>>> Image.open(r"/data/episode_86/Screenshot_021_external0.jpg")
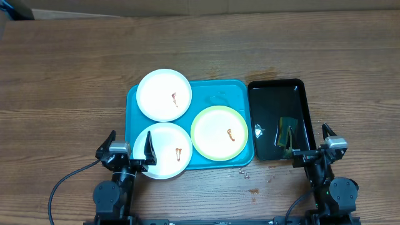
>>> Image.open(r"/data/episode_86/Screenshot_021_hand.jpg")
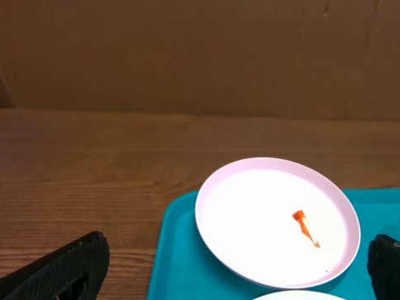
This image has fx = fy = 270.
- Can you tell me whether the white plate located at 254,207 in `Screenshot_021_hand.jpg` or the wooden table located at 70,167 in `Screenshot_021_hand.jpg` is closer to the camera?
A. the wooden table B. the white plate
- B
